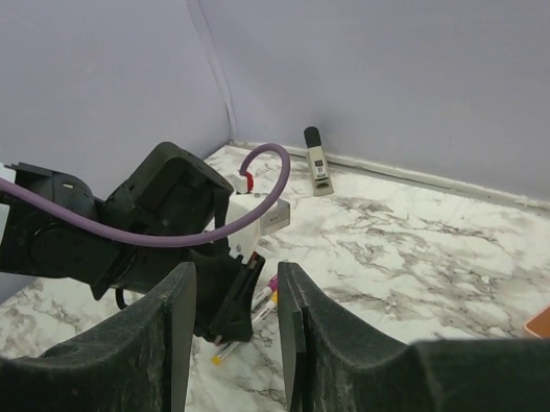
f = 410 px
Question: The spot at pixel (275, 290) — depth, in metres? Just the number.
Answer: 0.534

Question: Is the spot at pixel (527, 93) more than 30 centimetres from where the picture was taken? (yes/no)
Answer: yes

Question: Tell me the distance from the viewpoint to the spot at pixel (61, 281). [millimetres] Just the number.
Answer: 645

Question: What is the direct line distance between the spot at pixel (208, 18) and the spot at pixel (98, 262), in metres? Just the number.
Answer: 0.652

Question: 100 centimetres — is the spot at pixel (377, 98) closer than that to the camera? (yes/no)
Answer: yes

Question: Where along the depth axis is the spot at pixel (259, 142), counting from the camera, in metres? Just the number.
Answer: 0.907

